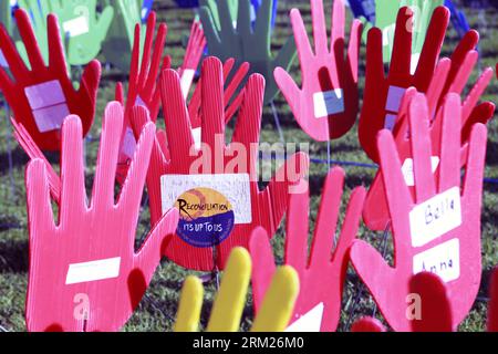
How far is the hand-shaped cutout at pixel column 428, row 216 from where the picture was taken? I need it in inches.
59.8
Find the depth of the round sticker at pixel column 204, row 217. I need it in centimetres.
173.9
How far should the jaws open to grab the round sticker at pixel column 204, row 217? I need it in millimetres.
82
